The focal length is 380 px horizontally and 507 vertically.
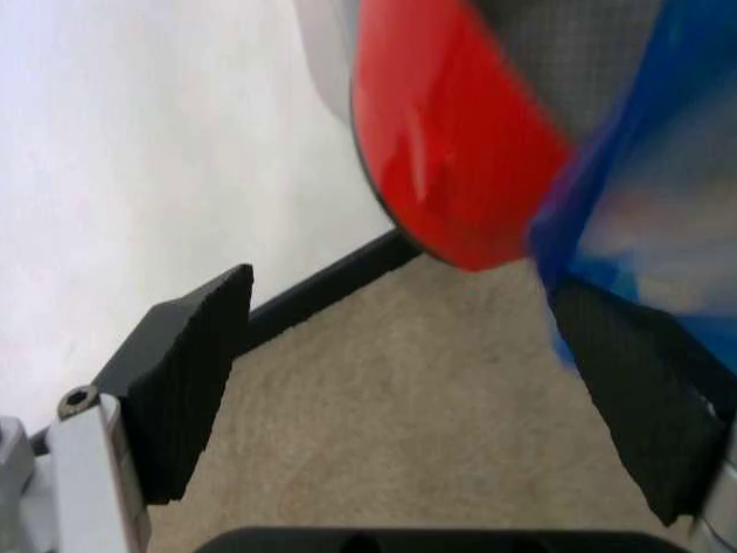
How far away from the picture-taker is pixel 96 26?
0.324 metres

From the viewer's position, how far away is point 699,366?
0.079 metres

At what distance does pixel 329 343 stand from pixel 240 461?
15.9cm

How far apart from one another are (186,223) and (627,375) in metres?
0.444

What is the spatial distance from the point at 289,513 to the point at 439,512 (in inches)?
6.61

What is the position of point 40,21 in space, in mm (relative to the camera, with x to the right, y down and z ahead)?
(-271, -158, 313)

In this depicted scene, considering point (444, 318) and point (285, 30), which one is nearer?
point (285, 30)

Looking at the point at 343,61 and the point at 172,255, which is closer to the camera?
the point at 343,61

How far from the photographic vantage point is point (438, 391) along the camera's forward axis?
0.446 meters

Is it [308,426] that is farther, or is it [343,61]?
[308,426]

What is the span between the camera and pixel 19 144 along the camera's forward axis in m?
0.351

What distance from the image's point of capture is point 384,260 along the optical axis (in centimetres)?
53.9

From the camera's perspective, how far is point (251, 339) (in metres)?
0.545

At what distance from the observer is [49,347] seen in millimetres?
467

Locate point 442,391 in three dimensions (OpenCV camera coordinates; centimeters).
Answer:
(8.6, 10.0, 44.4)

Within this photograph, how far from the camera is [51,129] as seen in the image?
1.157ft

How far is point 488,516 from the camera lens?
0.370 m

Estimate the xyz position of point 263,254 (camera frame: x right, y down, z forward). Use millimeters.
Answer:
(-134, -21, 486)

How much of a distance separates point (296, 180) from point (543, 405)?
0.333 metres

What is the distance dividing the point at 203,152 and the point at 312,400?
25.6 centimetres

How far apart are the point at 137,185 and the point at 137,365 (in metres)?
0.386
